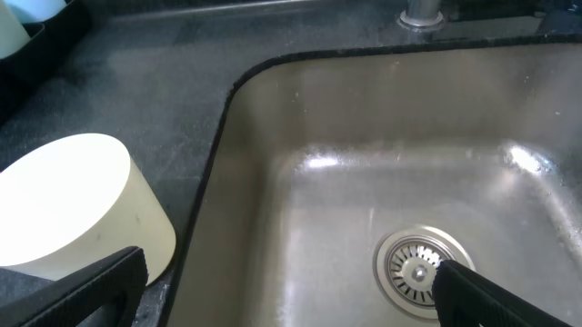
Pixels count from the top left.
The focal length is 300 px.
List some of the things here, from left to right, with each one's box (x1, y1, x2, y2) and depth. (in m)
- white cylindrical container: [0, 134, 176, 284]; 0.143 m
- black tray: [0, 0, 92, 124]; 0.394 m
- stainless steel sink: [170, 45, 582, 327]; 0.474 m
- metal sink strainer: [375, 226, 475, 319]; 0.378 m
- metal faucet: [398, 0, 444, 32]; 0.360 m

